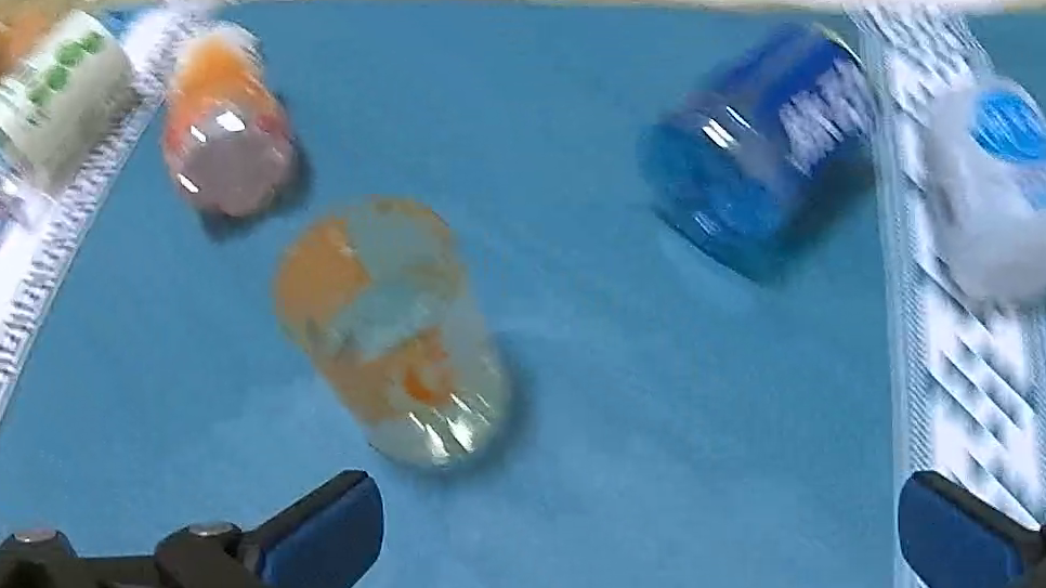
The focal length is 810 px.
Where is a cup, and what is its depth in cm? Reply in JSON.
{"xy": [373, 294], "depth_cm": 24.1}
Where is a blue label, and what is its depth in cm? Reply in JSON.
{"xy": [1010, 128], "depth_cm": 28.8}
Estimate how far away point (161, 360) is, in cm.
30.7
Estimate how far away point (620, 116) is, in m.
0.376
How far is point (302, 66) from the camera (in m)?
0.406
